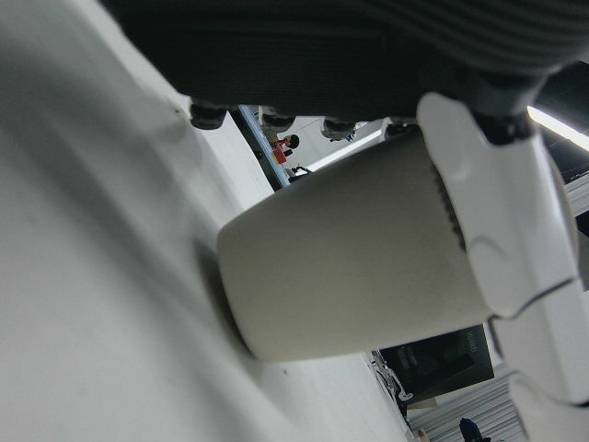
Determine whether the spot at [33, 55] is positioned farther from the camera than the spot at [315, 370].
No.

Estimate the distance from the camera to the spot at [416, 330]. Reply in plain English.
The depth is 4.7 inches.

Can you estimate how far the spot at [315, 370] is from the spot at [33, 55]? Reply in plain English.
roughly 8.5 inches

which one closer to camera, the spot at [313, 198] or the spot at [187, 249]? Reply in plain English.
The spot at [313, 198] is in front.

What's the depth of the spot at [203, 308] in this frame? Reply in plain English.
It's about 5.3 inches away.

the depth at the spot at [295, 340]? Reply in plain English.
It's about 5.2 inches away.

